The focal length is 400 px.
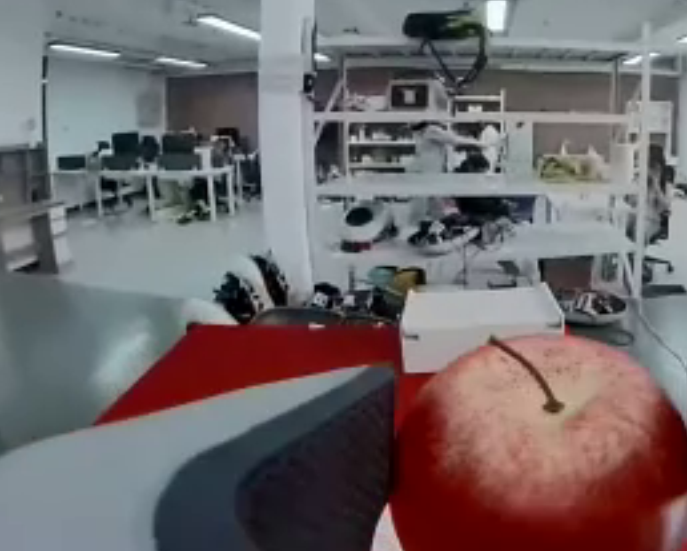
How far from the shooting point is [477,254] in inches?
90.95

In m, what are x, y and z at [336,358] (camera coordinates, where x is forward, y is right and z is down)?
(0.732, -0.014, 0.138)

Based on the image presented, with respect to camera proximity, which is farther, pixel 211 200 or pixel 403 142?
pixel 403 142

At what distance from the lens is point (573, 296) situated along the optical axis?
194.6 cm

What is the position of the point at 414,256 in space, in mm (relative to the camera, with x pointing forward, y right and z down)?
(2397, 398, -102)

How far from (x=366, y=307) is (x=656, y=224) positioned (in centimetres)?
250.8

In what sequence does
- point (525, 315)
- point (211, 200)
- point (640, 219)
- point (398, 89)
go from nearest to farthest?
point (525, 315) < point (640, 219) < point (398, 89) < point (211, 200)

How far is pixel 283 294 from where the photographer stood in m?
2.483

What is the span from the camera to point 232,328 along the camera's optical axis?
2.863ft

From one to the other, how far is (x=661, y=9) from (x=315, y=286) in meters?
4.881

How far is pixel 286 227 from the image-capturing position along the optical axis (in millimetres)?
2528

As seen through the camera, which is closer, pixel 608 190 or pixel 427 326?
pixel 427 326

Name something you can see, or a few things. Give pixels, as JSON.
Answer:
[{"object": "apple", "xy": [547, 480]}, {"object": "plate", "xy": [392, 547]}]

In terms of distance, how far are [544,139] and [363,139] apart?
11.366 ft

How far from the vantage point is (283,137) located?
7.694 feet

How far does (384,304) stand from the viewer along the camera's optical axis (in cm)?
241.1

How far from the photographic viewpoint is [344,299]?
228.4cm

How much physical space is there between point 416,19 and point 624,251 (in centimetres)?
183.7
